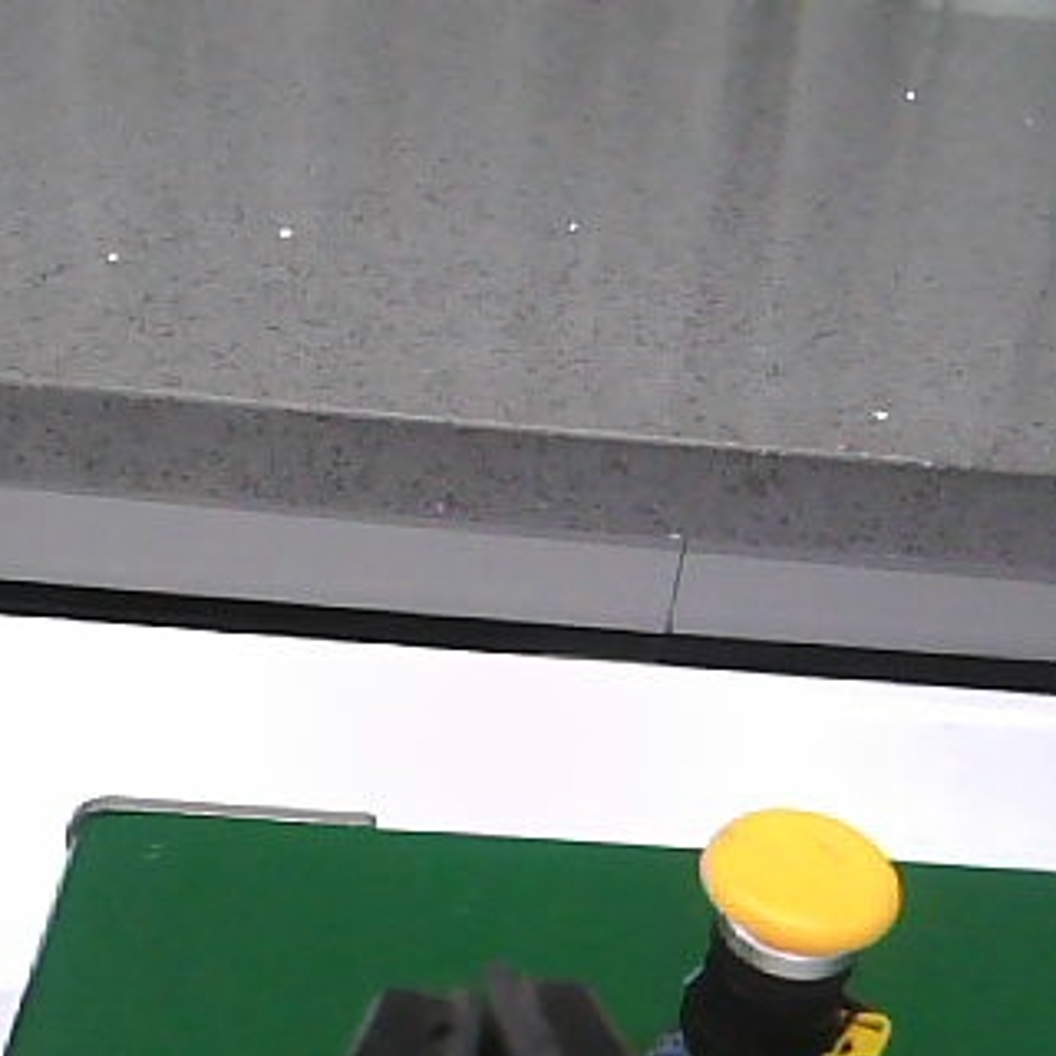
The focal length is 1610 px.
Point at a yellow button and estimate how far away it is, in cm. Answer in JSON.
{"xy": [793, 876], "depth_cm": 31.1}
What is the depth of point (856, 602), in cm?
60.1
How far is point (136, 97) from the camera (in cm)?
78.8
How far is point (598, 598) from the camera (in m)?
0.605
